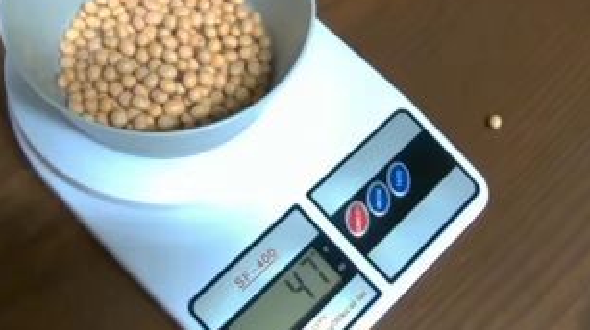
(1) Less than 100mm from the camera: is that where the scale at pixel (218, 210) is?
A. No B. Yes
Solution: A
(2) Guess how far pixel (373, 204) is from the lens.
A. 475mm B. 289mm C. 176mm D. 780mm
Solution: B
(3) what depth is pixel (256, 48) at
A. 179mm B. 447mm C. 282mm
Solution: C
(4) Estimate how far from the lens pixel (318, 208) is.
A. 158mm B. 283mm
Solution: B
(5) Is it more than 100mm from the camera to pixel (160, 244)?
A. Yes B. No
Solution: A
